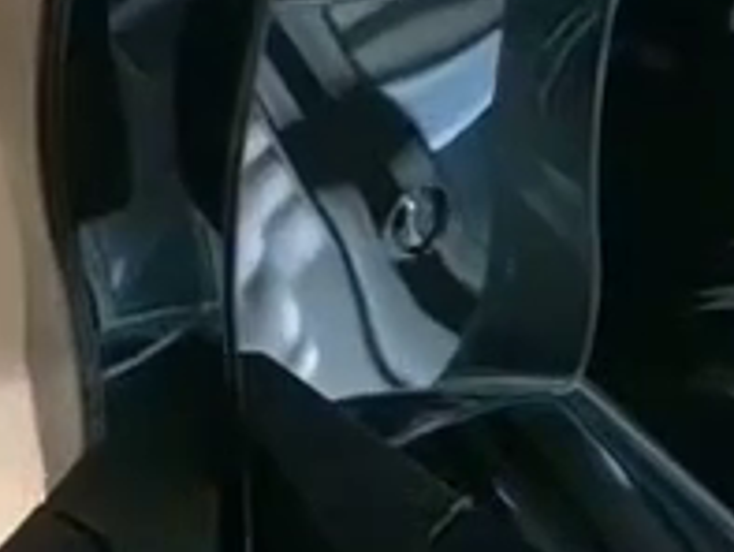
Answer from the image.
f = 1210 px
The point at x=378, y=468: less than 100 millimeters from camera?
Yes
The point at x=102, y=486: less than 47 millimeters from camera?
No
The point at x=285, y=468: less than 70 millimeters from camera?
No
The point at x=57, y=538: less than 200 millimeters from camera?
Yes
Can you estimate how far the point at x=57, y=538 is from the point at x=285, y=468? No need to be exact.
2 centimeters
